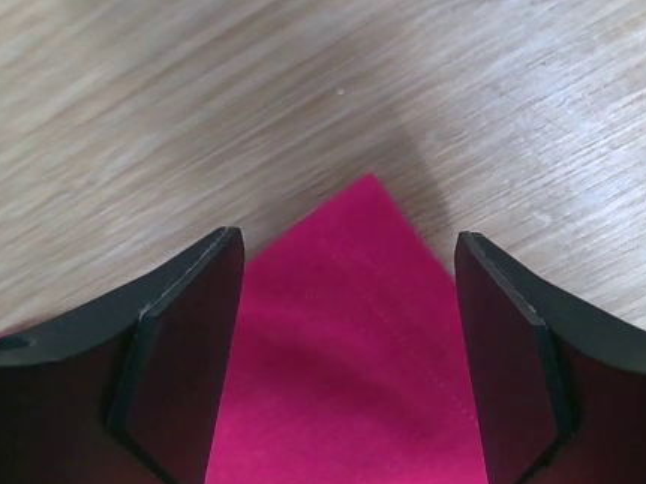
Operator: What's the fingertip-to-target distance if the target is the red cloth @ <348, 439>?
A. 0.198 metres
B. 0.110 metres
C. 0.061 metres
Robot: C.
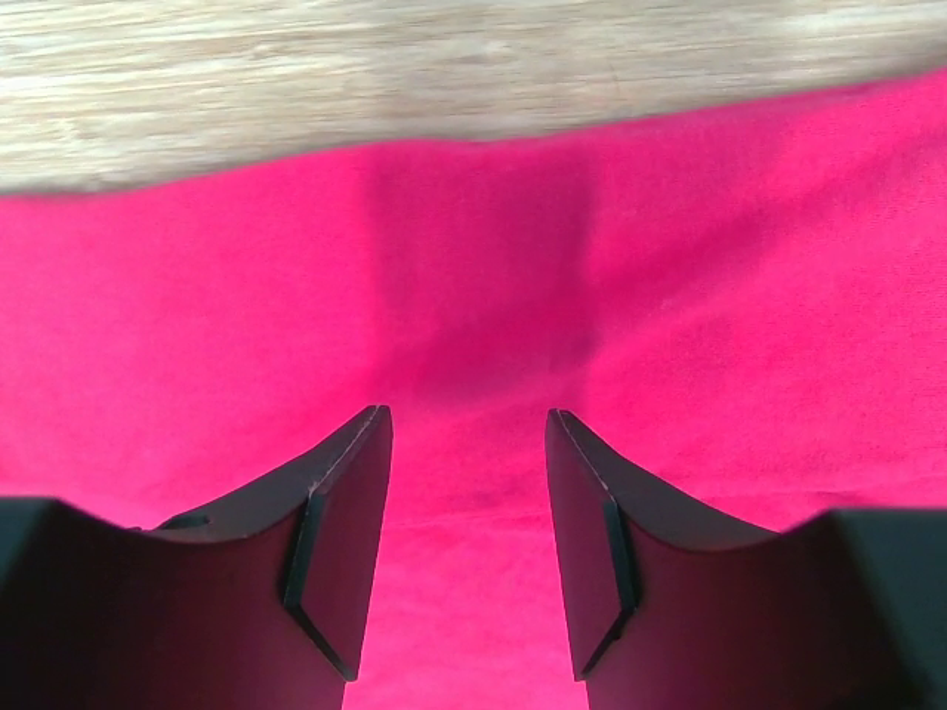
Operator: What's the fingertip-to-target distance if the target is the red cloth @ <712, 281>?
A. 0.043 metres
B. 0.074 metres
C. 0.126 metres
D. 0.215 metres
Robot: B.
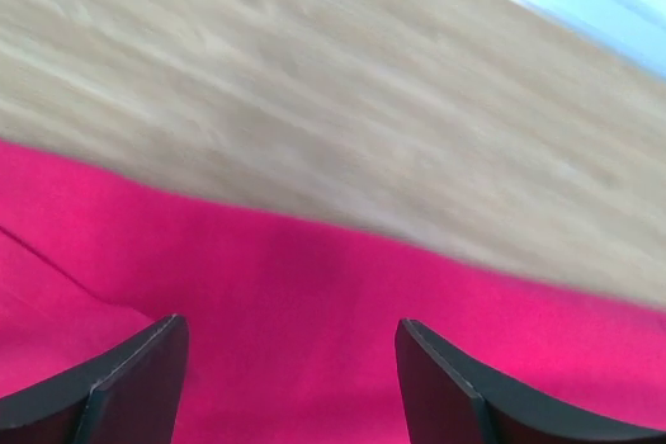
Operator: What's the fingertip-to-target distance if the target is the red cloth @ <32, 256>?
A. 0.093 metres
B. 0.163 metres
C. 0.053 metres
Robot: A.
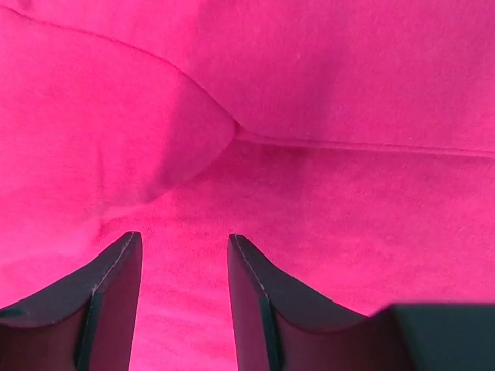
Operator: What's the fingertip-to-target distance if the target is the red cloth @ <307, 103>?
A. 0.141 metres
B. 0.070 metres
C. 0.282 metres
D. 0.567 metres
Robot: B.
